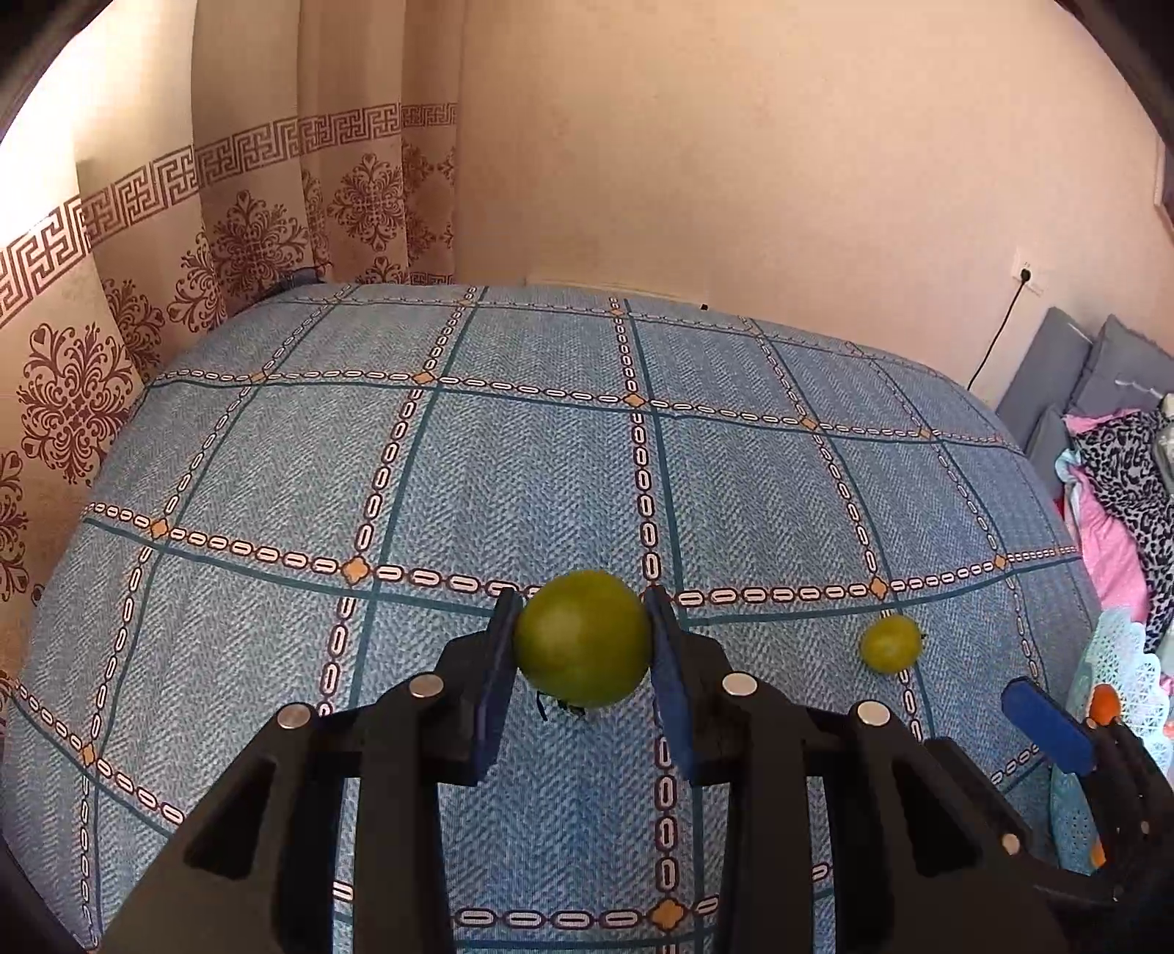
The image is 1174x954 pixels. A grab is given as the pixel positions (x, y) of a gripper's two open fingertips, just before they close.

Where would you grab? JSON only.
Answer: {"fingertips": [[859, 608], [901, 695]]}

